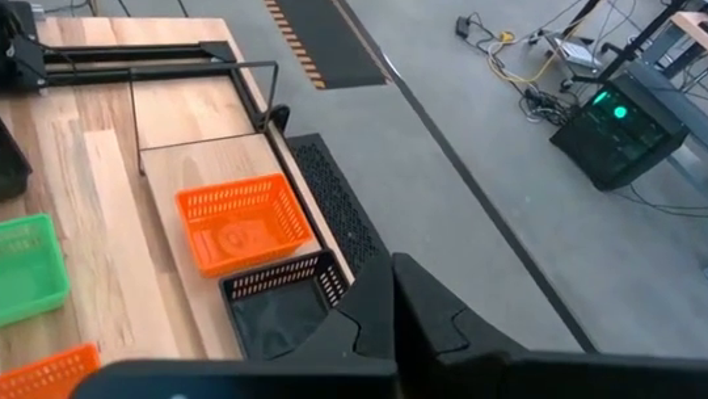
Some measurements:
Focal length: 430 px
Who is nearer to the camera, the surface at (643, 311) or the surface at (472, 57)?
The surface at (643, 311)
Please determine how far apart the surface at (635, 339) and the surface at (682, 316) are.
Around 0.46 metres
the depth at the surface at (543, 343)?
Around 1.87 metres
Report the depth value at the surface at (635, 339).
Around 2.08 metres
Which of these is closer to the viewer: the surface at (550, 315) or the surface at (682, 316)?
The surface at (550, 315)
how far away is the surface at (543, 343) from the surface at (550, 315)
Around 0.16 metres
